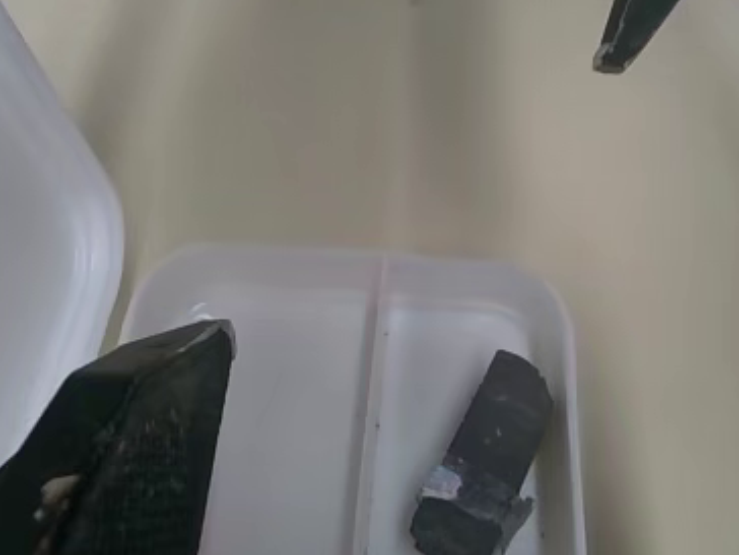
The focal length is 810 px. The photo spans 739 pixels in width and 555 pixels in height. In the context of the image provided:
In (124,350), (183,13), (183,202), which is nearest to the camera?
(124,350)

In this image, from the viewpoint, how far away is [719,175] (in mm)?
207

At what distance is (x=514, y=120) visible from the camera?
21.8cm

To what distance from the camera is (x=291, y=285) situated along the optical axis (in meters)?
0.186

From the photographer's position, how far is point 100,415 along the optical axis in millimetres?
73

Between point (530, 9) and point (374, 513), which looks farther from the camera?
point (530, 9)

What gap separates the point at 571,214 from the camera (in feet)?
0.659

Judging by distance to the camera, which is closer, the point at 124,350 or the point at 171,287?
the point at 124,350

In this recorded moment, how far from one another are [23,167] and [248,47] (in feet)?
0.346

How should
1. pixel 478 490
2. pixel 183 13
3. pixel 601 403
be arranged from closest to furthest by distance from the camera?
1. pixel 478 490
2. pixel 601 403
3. pixel 183 13

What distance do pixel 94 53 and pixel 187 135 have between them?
0.043 m

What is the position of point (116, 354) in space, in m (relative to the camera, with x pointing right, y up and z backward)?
(-0.027, -0.008, -0.089)

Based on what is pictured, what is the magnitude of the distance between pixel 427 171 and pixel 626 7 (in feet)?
0.380

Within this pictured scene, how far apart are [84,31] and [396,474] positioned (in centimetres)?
15.8

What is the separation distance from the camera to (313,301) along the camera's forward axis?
185 mm

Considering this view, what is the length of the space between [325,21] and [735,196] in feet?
0.412

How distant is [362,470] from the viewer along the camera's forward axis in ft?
0.529

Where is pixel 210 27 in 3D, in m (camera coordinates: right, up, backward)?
(-0.046, 0.072, -0.238)

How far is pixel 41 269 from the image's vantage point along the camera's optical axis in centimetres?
15.1

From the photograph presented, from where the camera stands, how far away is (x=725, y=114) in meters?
0.219

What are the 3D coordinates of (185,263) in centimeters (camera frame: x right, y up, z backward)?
(-4.1, 0.3, -18.5)

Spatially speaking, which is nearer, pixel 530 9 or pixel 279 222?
pixel 279 222

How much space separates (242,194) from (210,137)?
0.021 meters
